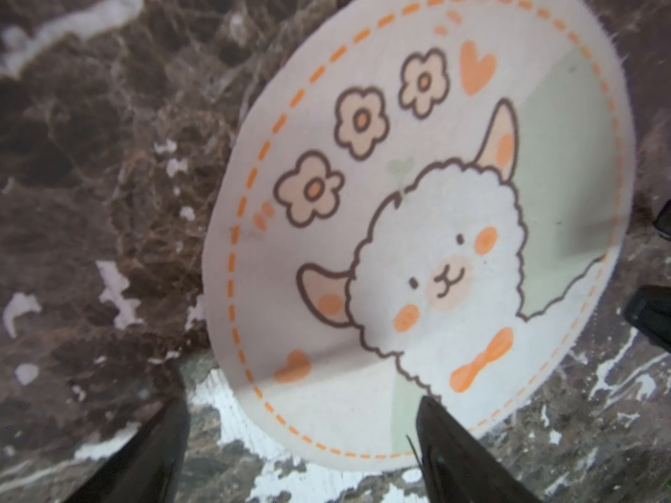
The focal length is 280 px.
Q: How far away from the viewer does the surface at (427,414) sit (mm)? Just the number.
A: 92
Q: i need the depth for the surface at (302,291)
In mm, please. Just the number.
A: 95
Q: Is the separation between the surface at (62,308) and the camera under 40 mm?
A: no
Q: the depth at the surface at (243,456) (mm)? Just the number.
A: 106
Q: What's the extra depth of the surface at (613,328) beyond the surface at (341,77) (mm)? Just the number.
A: 87
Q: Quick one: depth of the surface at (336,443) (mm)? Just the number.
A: 121
